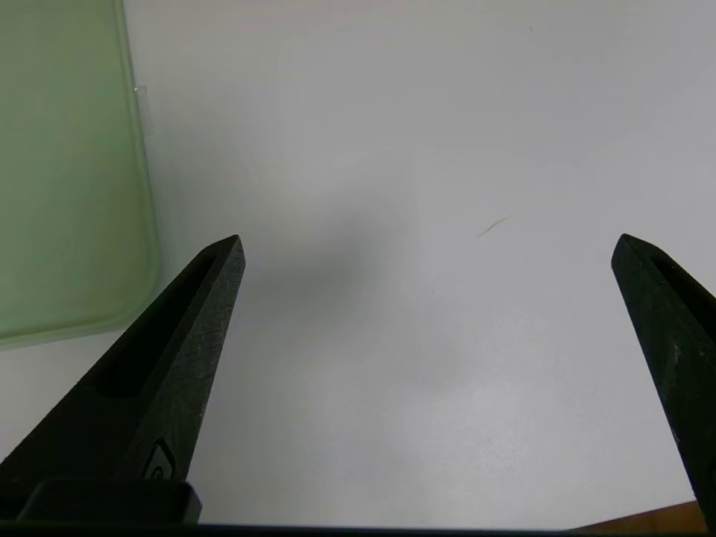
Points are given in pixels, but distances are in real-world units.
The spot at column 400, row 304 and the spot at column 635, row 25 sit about 24.5 centimetres from each other.
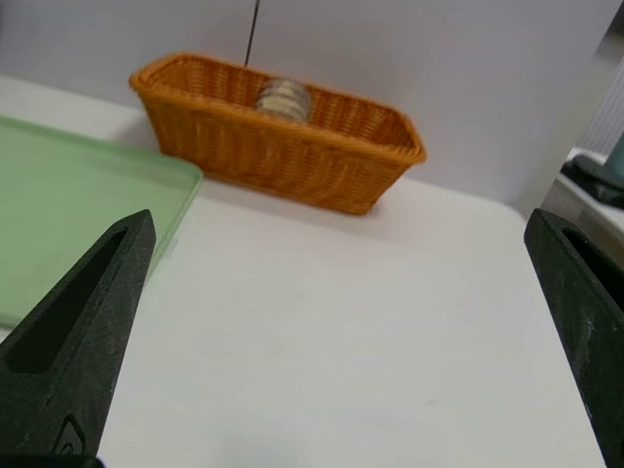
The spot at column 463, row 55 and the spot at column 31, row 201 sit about 49.9 centimetres from each other.
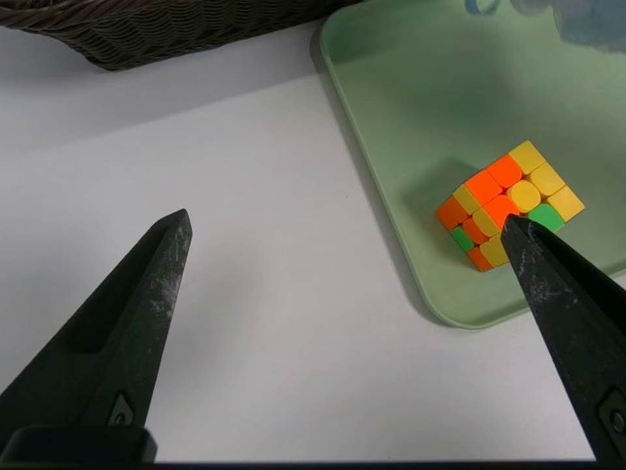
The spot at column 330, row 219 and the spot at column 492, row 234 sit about 10.9 centimetres from each other.
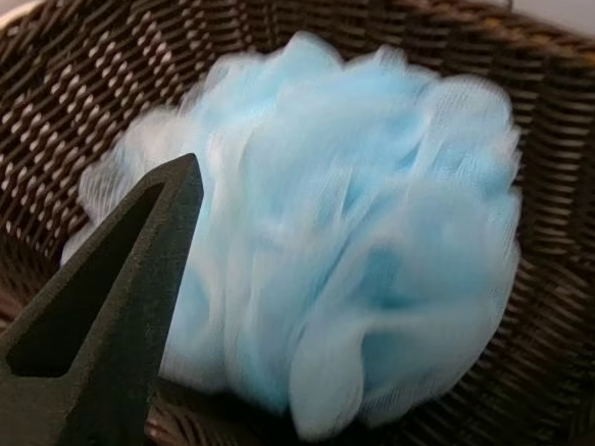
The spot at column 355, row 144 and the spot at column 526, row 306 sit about 12.5 centimetres from each other.
